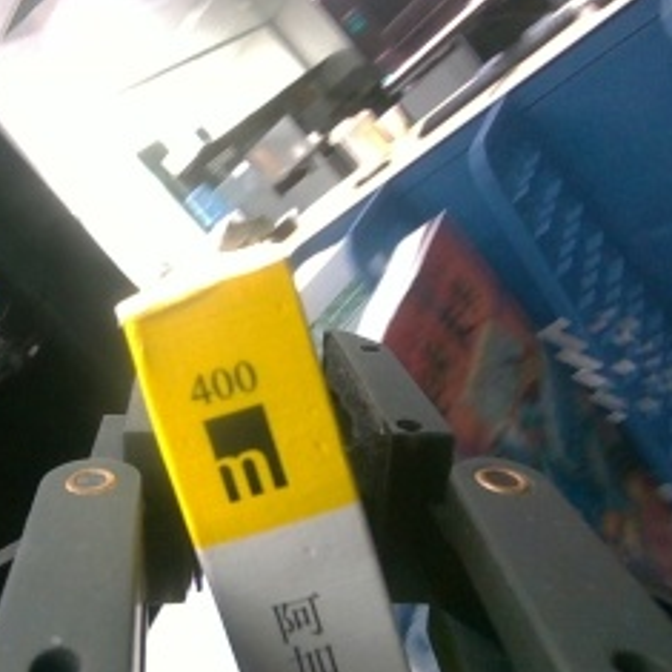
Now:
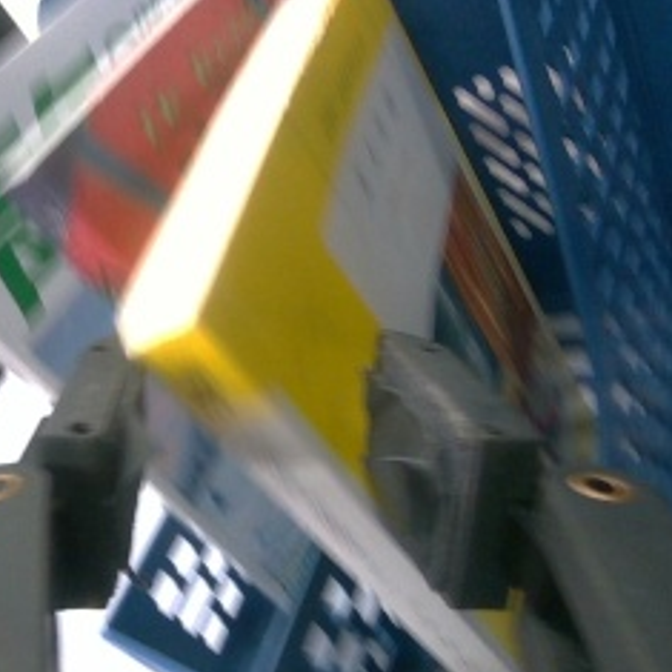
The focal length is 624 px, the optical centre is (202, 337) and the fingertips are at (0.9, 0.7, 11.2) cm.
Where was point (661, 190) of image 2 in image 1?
out of view
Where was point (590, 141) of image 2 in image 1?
[641, 359]
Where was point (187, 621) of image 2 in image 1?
out of view
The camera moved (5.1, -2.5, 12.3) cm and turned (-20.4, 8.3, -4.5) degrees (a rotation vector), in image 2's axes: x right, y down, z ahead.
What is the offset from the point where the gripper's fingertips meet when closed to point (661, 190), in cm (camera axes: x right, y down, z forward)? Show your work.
Match in image 1: out of view, so can't triangulate
Depth by eye ≈ 25.3 cm
Right of the camera ≈ 18.9 cm
Down from the camera ≈ -6.1 cm
Offset = (right, down, depth) − fingertips = (18.9, -6.1, 25.3) − (0.9, 0.7, 11.2) = (18.0, -6.8, 14.1) cm
Between the fingers? no
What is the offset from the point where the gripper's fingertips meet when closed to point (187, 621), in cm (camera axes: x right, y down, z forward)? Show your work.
Match in image 1: out of view, so can't triangulate
Depth by eye ≈ 27.7 cm
Right of the camera = (x − centre x) × depth / focal length = (187 − 202) × 27.7 / 624 = -0.7 cm
Down from the camera = (y − centre y) × depth / focal length = (621 − 337) × 27.7 / 624 = 12.6 cm
Offset = (right, down, depth) − fingertips = (-0.7, 12.6, 27.7) − (0.9, 0.7, 11.2) = (-1.6, 11.9, 16.5) cm
Between the fingers? no
